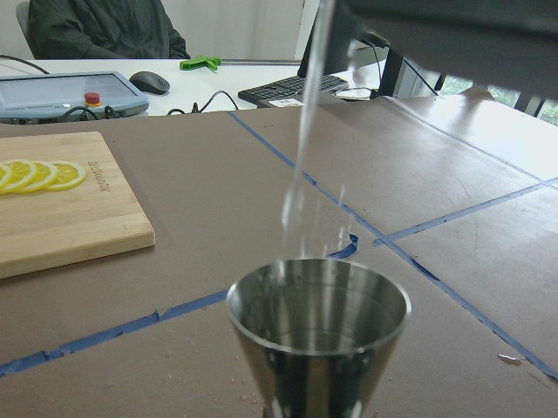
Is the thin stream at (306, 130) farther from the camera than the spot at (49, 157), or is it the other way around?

I think the thin stream at (306, 130).

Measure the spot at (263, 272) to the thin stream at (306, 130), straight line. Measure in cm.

I get 54.4 cm.

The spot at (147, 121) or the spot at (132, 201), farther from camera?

I'd go with the spot at (147, 121).

